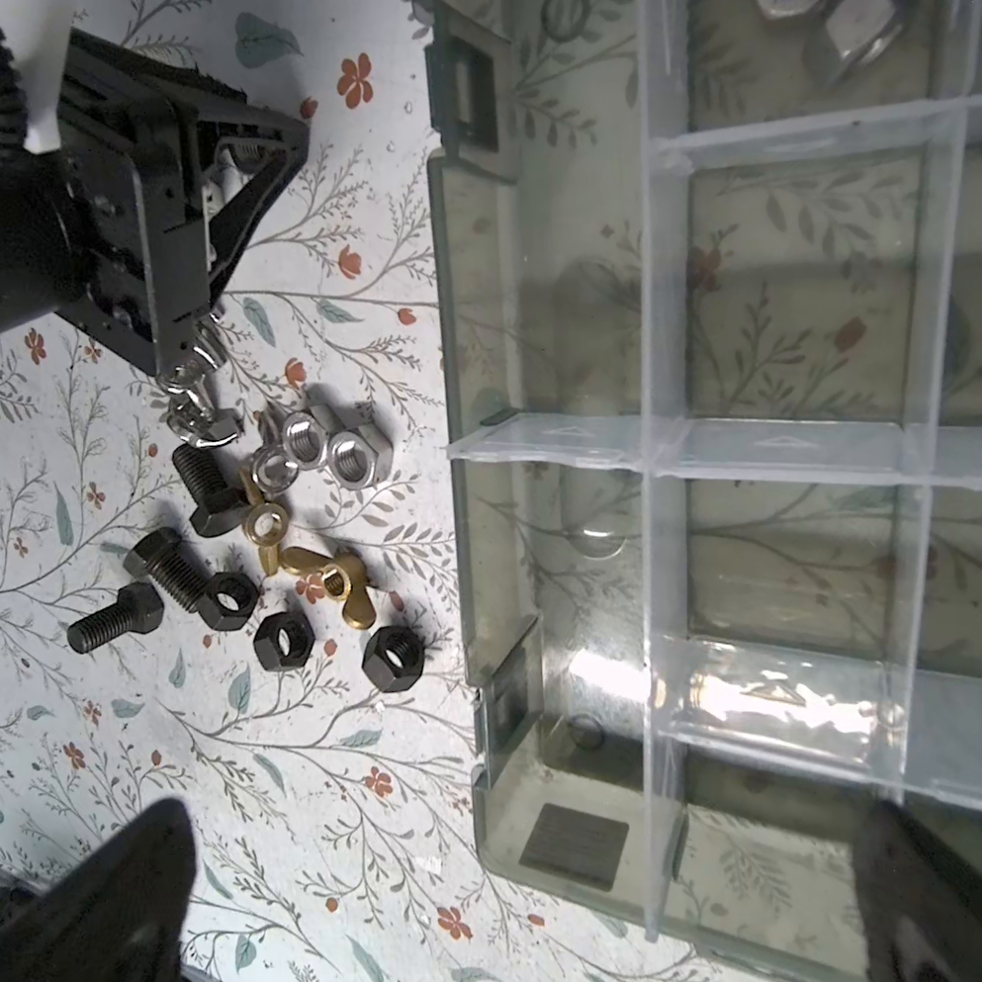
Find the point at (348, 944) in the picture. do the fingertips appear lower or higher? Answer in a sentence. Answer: In the picture, the fingertips appear higher than the point at (348, 944).
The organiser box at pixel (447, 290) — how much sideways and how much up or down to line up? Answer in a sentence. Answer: The end effector points straight at the organiser box at pixel (447, 290) after shifting 0.8 inches to the left and 1.6 inches up.
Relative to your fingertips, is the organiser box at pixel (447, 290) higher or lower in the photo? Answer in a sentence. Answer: The organiser box at pixel (447, 290) is higher in the photo.
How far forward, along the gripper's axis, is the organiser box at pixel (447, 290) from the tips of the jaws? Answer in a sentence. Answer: The forward offset of the organiser box at pixel (447, 290) from the gripper's fingertips along the tool axis is 5.3 inches.
